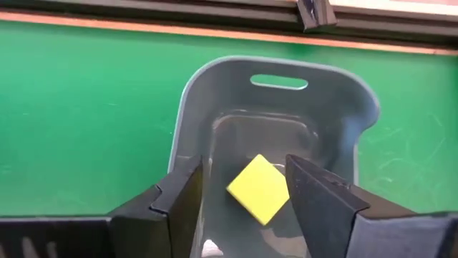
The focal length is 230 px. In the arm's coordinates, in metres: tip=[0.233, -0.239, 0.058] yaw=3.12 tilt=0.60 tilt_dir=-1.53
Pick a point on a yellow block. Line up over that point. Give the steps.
Yellow block: pixel (259, 188)
Spot straight below the gripper: (246, 170)
Offset right in the image ≈ 0.008 m
Offset up in the image ≈ -0.011 m
Image right, in the arm's axes = (cos(yaw), sin(yaw)) = (cos(3.12), sin(3.12)) = (-1.000, 0.022)
Image up, in the arm's axes = (-sin(yaw), cos(yaw)) = (-0.022, -1.000)
Move = offset right × image right + offset up × image up = 0.008 × (-1.000, 0.022) + (-0.011) × (-0.022, -1.000) = (-0.008, 0.011) m
Goal = tip + move = (0.233, -0.239) + (-0.008, 0.011) = (0.225, -0.228) m
Distance to move = √((-0.008)² + 0.011²) = 0.014 m
Lined up before the move (within 0.02 m)? 0.014 < 0.02, so yes
